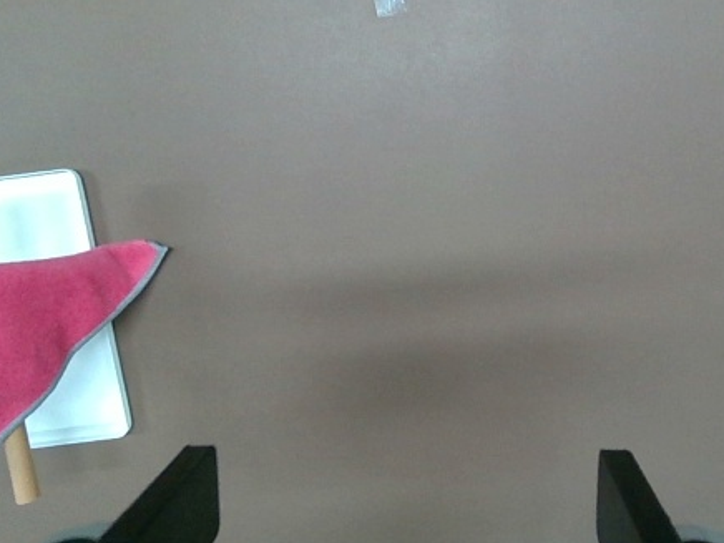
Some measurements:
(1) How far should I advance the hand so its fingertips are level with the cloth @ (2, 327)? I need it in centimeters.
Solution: Roughly 28.3 centimetres.
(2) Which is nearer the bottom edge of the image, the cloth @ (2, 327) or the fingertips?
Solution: The fingertips are nearer the bottom of the image than the cloth @ (2, 327).
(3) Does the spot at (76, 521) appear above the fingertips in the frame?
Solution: No.
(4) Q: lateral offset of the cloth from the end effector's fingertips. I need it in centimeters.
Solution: My estimate is 30.7 centimetres to the left.
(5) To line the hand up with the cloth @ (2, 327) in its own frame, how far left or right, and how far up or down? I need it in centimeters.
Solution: Move the gripper 30.7 centimetres to the left and 4.0 centimetres down.
